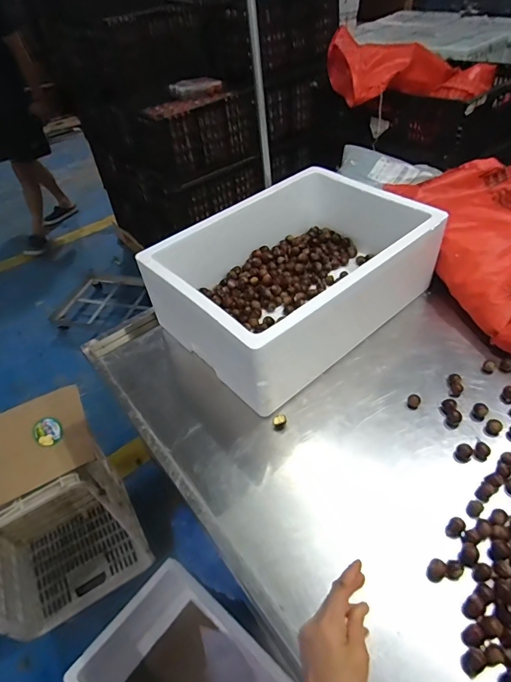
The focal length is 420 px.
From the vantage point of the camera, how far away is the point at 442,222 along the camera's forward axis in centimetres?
82.0

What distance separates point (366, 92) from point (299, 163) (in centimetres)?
90.5

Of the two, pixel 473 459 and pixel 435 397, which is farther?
pixel 435 397

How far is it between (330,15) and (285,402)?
173.0 cm

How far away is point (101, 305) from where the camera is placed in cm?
226.5

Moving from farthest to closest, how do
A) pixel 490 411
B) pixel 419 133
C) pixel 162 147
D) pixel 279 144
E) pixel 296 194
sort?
pixel 279 144
pixel 162 147
pixel 419 133
pixel 296 194
pixel 490 411

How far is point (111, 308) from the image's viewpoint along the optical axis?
225.0cm

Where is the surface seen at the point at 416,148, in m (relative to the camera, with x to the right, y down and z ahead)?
(0.498, -0.596, 1.293)

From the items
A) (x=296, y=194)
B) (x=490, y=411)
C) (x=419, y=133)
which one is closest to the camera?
(x=490, y=411)

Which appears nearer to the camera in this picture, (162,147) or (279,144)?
(162,147)

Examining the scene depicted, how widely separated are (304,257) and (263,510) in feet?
1.889

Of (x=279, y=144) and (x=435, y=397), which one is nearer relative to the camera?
(x=435, y=397)

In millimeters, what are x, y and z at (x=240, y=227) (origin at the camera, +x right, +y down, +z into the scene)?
(-36, -271, 994)

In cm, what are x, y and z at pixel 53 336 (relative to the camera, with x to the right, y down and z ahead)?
(-104.8, -2.4, 216.7)

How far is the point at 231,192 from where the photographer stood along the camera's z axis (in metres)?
1.912

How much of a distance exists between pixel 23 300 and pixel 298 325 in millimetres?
2357

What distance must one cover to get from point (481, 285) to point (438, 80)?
28.63 inches

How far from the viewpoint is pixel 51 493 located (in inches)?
37.76

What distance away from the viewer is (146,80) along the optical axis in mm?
1720

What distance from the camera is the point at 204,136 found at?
170.4 centimetres

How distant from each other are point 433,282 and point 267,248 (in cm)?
38.5

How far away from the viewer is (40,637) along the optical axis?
1.259 m

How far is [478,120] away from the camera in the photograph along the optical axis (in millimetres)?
1186
